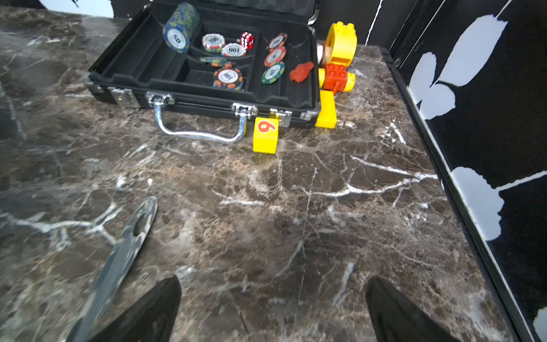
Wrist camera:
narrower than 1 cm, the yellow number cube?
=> No
